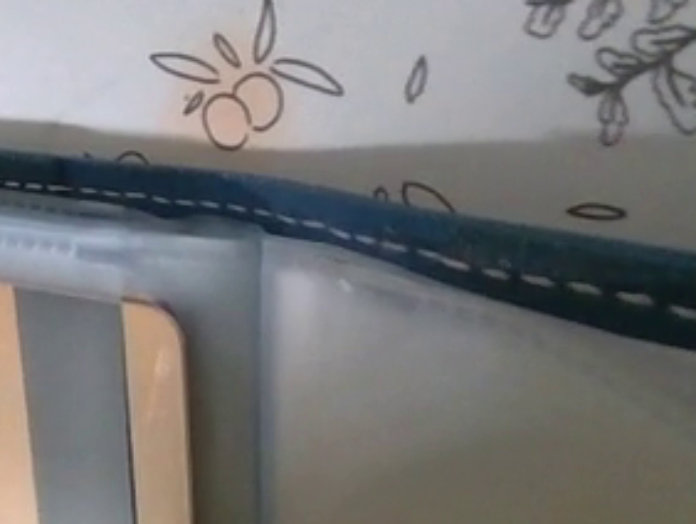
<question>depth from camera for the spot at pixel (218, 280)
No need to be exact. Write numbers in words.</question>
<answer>Eighty-one millimetres</answer>
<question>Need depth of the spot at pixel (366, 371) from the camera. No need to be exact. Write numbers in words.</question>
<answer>Seventy-eight millimetres</answer>
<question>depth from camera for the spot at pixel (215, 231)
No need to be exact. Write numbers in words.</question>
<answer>Eighty-three millimetres</answer>
